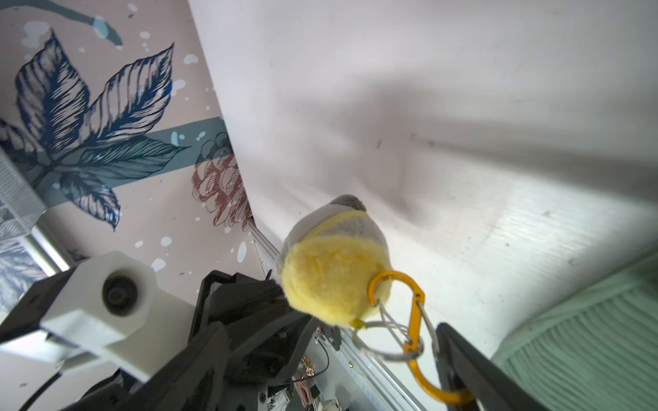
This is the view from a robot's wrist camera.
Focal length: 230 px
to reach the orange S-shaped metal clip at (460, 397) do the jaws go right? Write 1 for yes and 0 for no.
1
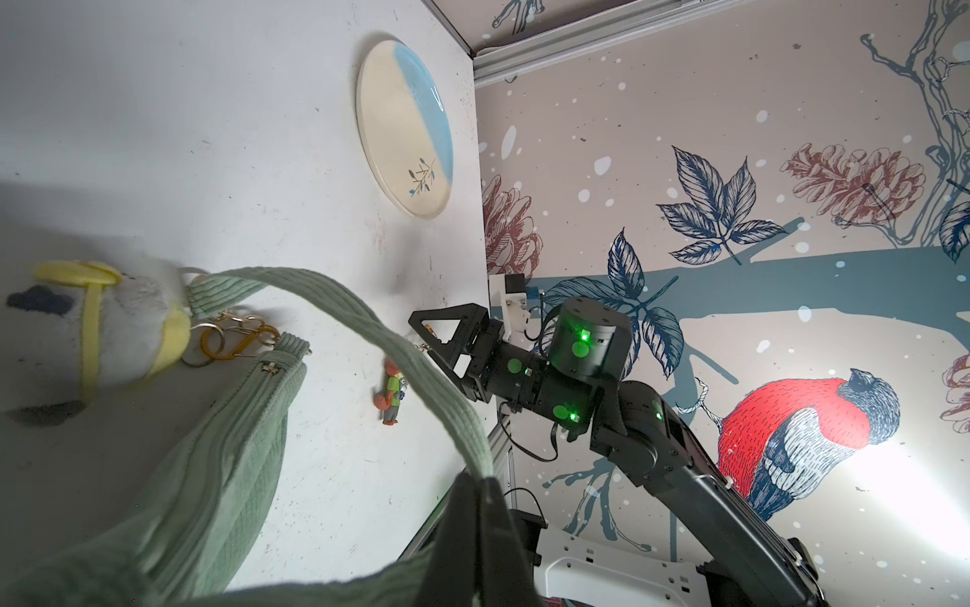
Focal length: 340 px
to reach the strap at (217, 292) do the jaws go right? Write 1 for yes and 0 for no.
0
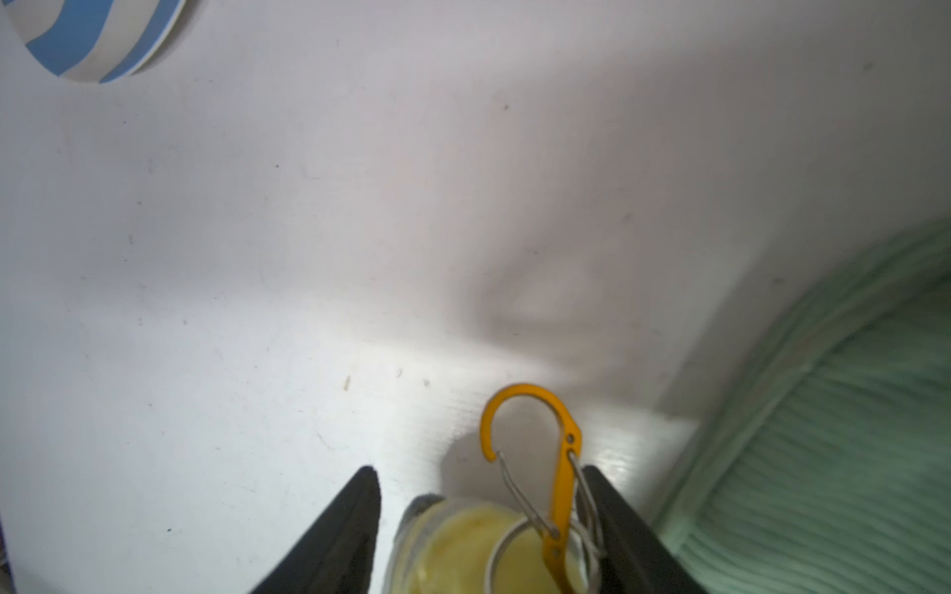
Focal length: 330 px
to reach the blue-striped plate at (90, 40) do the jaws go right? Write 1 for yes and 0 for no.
0
